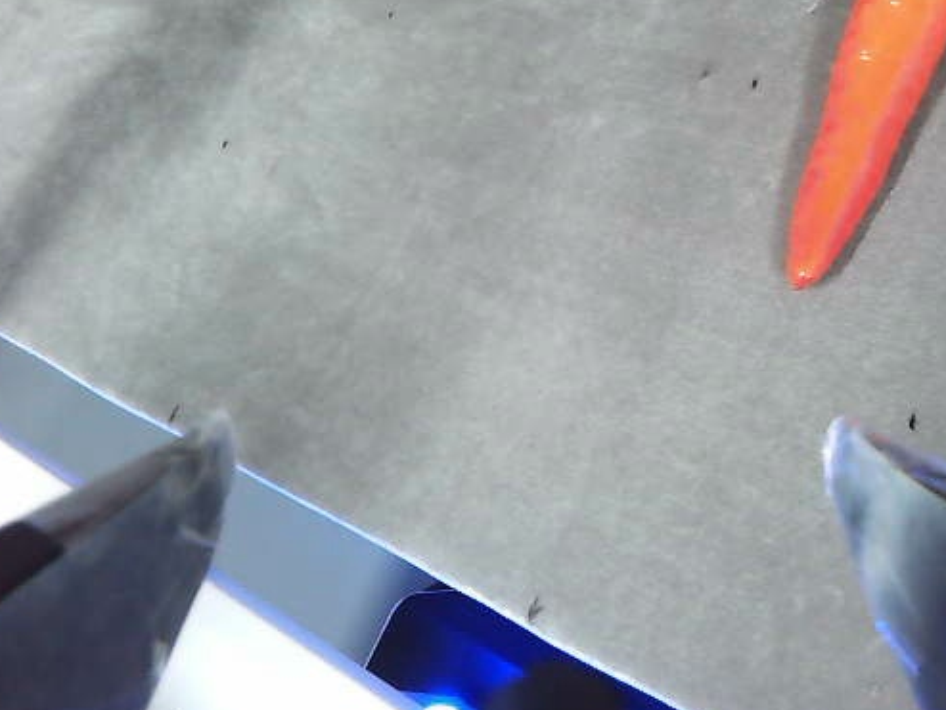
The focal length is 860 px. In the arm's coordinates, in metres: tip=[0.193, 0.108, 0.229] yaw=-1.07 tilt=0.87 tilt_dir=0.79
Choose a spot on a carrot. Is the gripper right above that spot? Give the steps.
Carrot: pixel (908, 6)
Where the gripper would land: (719, 594)
Gap right in the picture: about 0.096 m
Gap up in the picture: about 0.212 m
Picture right, in the arm's axes = (cos(yaw), sin(yaw)) = (cos(-1.07), sin(-1.07)) = (0.480, -0.877)
Picture up, in the arm's axes = (-sin(yaw), cos(yaw)) = (0.877, 0.480)
Move = gap right * picture right + gap up * picture up = 0.096 * (0.480, -0.877) + 0.212 * (0.877, 0.480) = (0.232, 0.018) m
Target = tip + move = (0.193, 0.108) + (0.232, 0.018) = (0.425, 0.126) m
Length of the move = sqrt(0.232^2 + 0.018^2) = 0.233 m
Lined up (within 0.02 m)? 0.233 >= 0.02, so no
